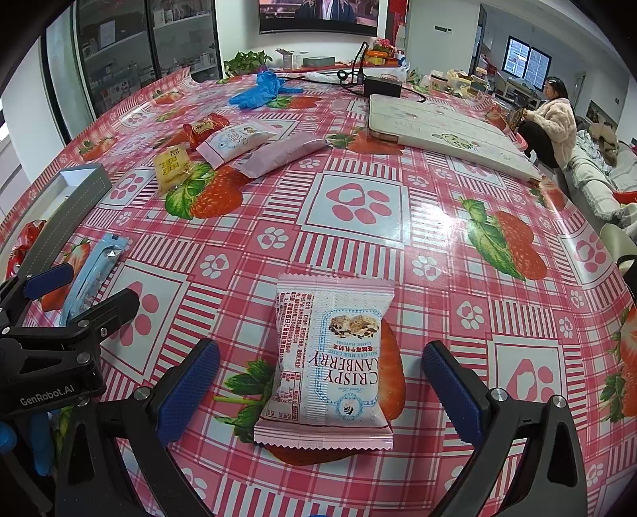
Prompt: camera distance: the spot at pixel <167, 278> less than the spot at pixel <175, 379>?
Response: no

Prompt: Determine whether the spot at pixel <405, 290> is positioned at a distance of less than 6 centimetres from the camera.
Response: no

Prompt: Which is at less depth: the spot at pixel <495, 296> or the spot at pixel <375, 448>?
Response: the spot at pixel <375, 448>

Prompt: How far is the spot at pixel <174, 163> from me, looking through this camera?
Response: 18.7 centimetres

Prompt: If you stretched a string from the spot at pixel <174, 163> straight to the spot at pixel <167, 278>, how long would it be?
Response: 12.8 centimetres

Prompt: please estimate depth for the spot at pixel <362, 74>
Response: 32.2 centimetres

